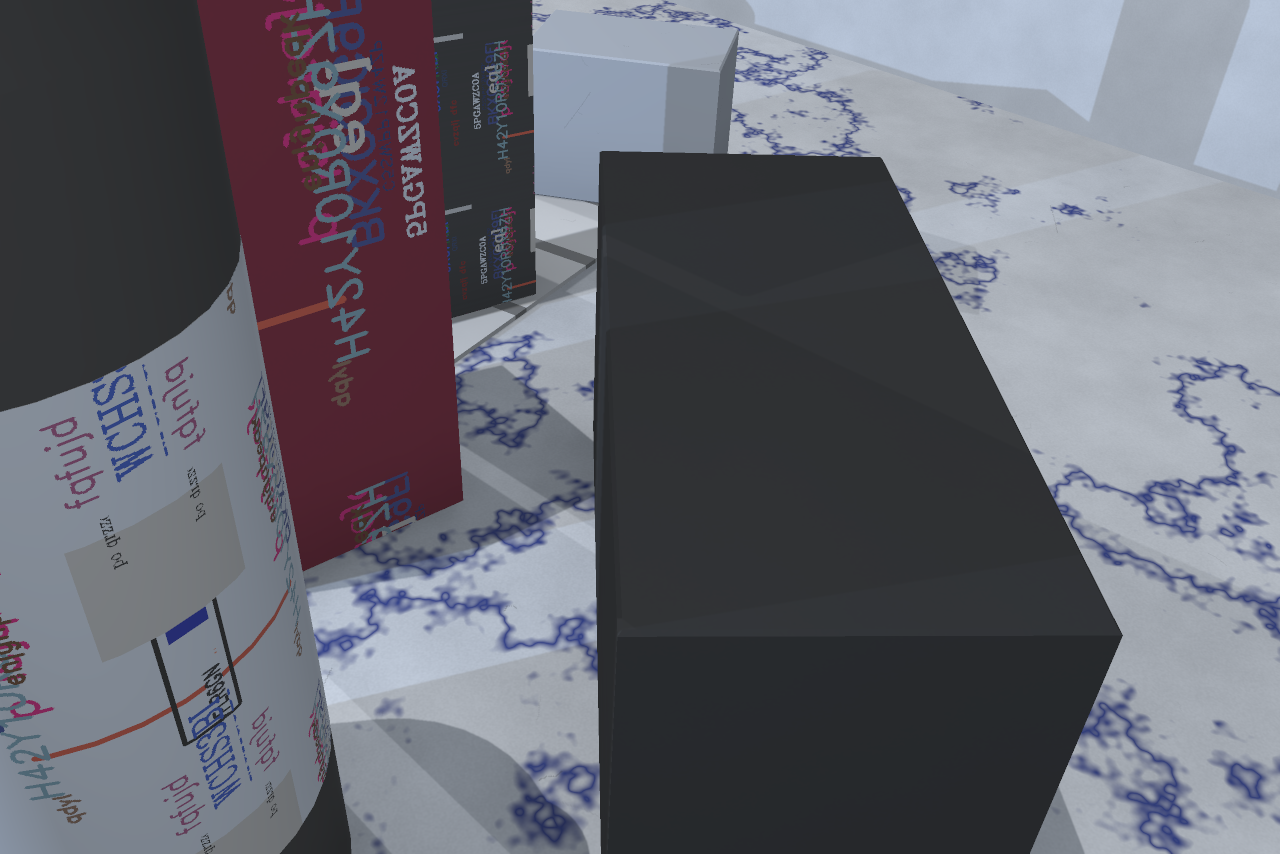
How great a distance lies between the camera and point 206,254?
15.1 centimetres

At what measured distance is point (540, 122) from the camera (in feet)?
1.631

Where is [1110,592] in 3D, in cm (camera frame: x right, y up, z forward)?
(13.6, -4.8, 33.3)

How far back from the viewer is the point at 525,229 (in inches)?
16.88

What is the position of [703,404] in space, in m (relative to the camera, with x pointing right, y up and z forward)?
(0.013, 0.004, 0.230)

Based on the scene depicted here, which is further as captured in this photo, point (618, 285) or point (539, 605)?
point (539, 605)

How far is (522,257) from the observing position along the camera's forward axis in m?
0.435

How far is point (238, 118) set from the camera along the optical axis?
245 mm

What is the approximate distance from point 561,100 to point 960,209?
18.9 centimetres

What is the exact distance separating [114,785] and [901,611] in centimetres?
12.5

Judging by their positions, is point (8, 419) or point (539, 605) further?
point (539, 605)

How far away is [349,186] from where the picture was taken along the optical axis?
0.270 metres

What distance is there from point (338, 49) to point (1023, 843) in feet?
0.707

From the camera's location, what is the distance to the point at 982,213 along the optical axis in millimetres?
528

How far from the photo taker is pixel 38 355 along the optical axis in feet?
0.437

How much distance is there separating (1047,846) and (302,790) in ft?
0.548

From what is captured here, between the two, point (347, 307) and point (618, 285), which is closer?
point (618, 285)
